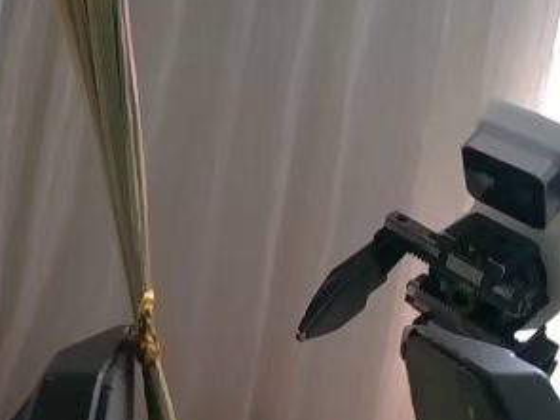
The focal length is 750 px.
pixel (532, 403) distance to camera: 7.5 cm.
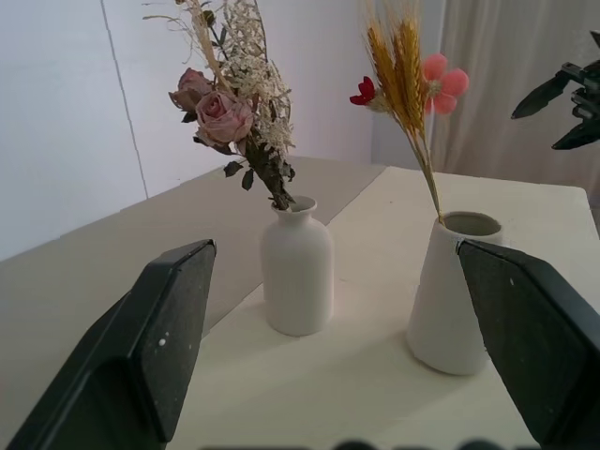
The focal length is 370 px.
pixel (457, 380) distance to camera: 33.7 cm.
